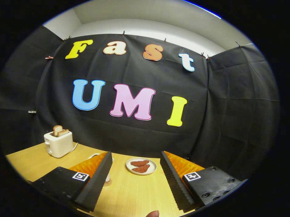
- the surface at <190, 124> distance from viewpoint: 84.9 cm
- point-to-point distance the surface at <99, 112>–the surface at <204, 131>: 98.9 cm
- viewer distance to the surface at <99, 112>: 75.7 cm
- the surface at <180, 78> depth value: 85.2 cm
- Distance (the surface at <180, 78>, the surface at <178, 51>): 40.0 cm
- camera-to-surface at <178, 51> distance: 87.2 cm
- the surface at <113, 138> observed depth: 76.8 cm
